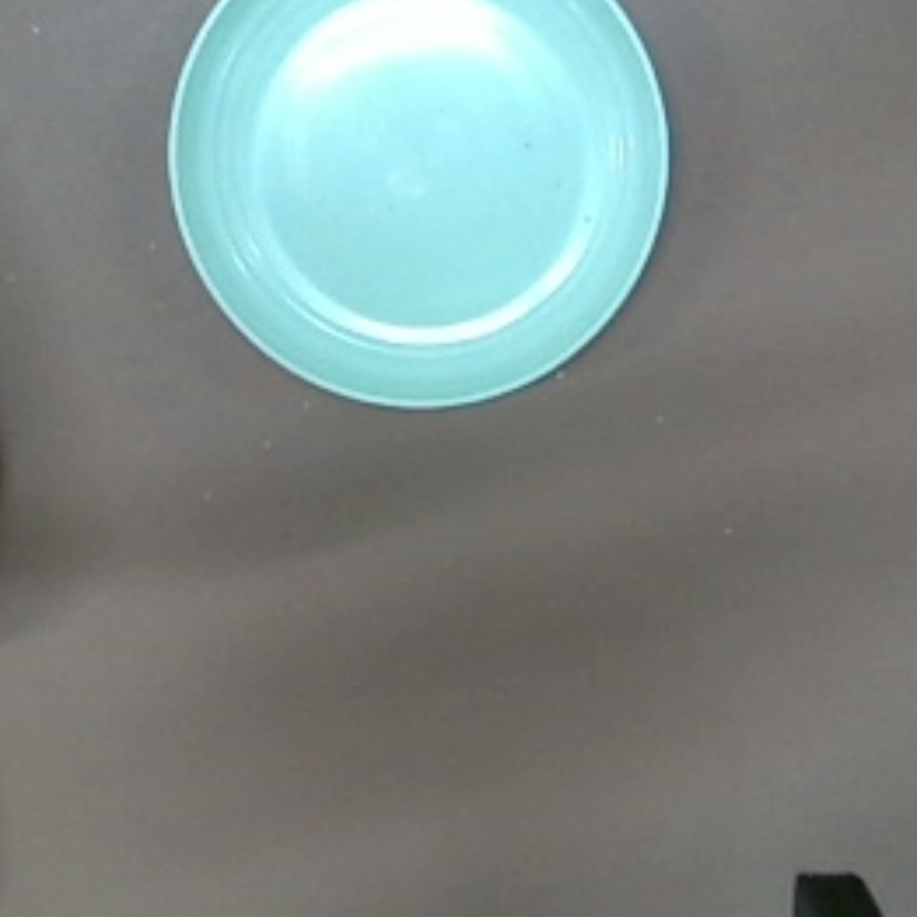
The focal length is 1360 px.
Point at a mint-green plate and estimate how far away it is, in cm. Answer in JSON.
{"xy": [421, 120], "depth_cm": 55.4}
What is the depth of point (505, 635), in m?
0.606
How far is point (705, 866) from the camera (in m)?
0.631
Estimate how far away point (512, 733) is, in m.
0.615
